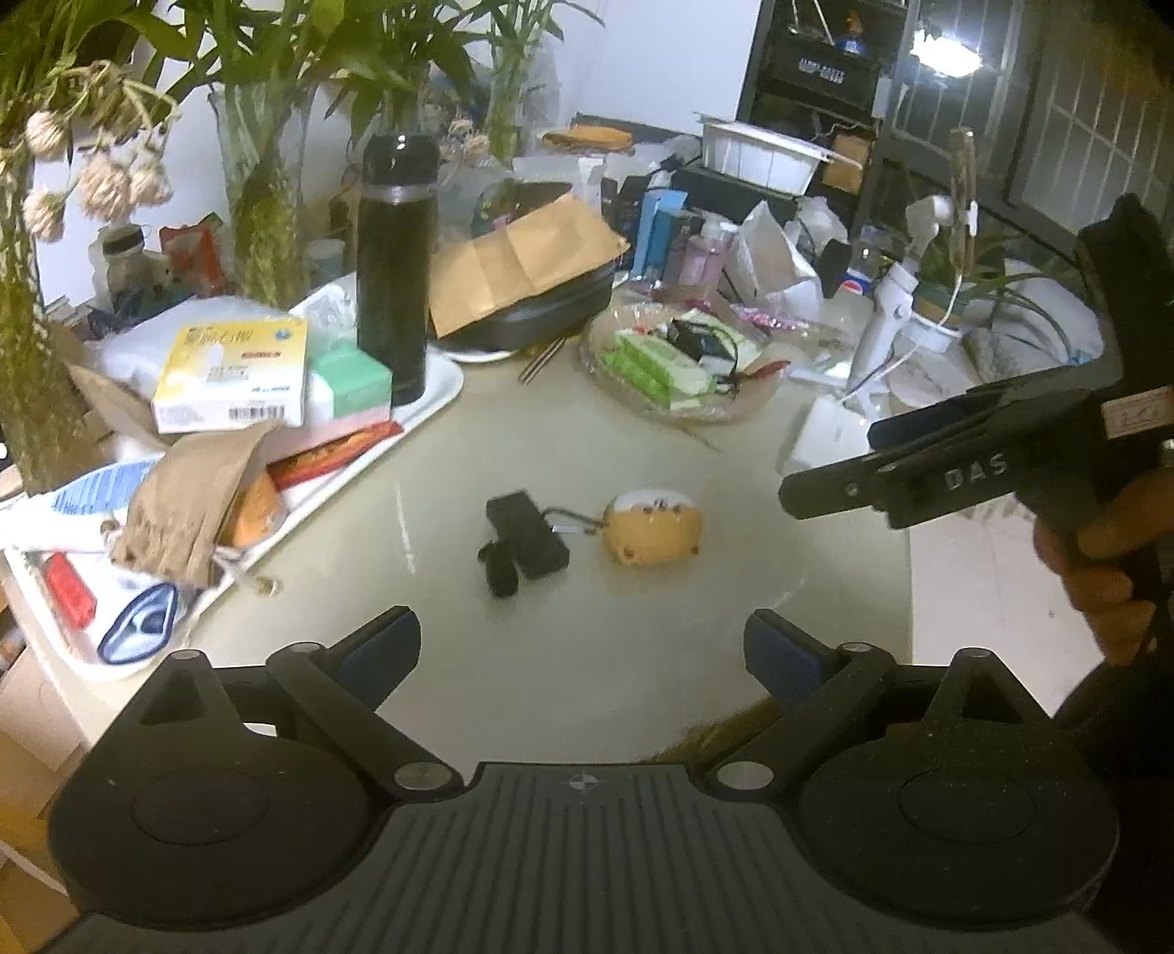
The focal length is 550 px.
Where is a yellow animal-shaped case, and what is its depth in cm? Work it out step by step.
Position in the image: (651, 528)
Opposite edges: (603, 528), (702, 528)
Apparent span = 702 - 603 = 99 px
Actual span: about 6.9 cm
Distance = focal length * actual span / apparent span = 550 * 6.9 / 99 = 38.3 cm
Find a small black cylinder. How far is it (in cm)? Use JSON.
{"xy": [500, 569], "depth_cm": 34.2}
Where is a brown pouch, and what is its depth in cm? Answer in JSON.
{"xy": [188, 491], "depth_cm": 26.2}
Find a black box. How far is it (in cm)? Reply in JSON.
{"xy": [527, 533], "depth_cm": 37.0}
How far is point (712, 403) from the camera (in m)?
0.55
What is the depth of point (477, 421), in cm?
48.4
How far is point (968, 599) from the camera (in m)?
1.08
